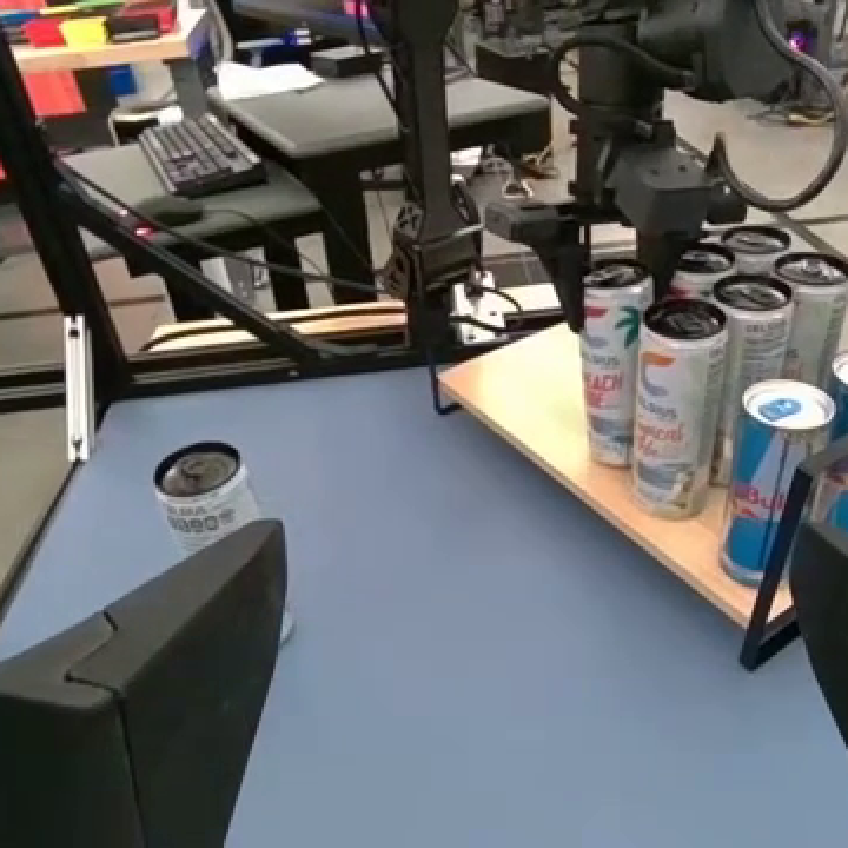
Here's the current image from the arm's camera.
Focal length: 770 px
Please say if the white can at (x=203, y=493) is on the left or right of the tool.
My answer: left.

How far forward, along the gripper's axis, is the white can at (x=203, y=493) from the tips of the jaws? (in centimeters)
Still 32.3cm.

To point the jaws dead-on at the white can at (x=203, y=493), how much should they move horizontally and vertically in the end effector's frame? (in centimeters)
It's 17.9cm left and 14.4cm down.

